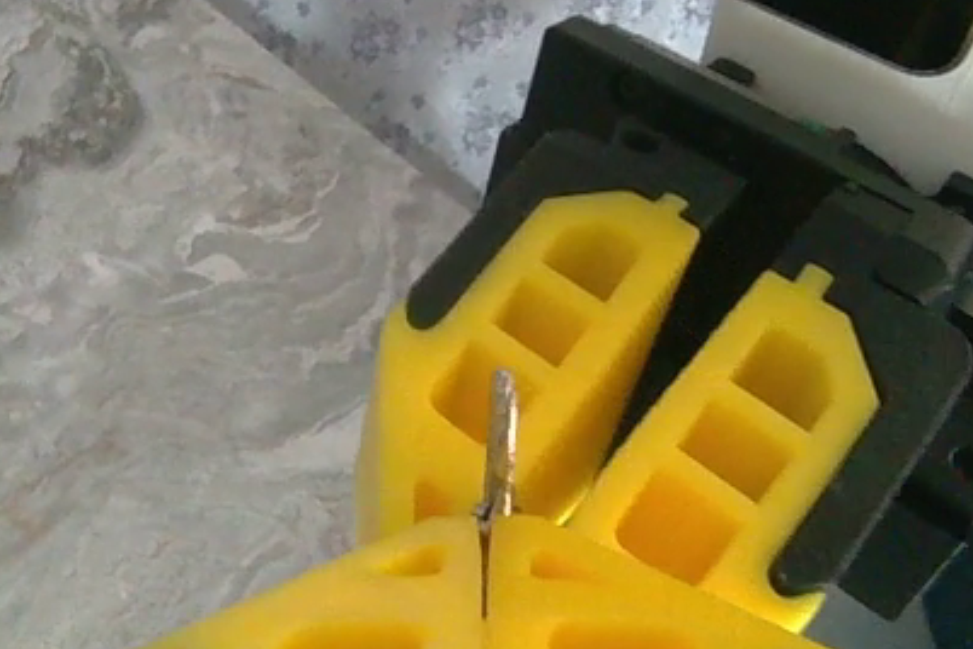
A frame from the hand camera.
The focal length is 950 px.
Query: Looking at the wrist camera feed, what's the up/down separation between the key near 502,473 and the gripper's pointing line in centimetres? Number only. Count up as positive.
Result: 0.6
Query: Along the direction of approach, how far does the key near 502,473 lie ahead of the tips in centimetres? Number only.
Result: 0.8
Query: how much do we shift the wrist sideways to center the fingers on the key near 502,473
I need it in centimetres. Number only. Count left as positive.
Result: -0.2
